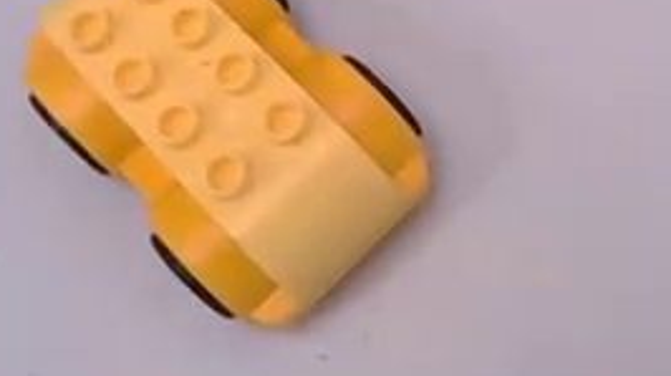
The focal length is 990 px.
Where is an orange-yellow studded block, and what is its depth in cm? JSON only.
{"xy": [276, 160], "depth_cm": 20.2}
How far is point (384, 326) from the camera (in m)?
0.227
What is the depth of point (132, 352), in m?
0.231
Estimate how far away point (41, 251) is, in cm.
24.1
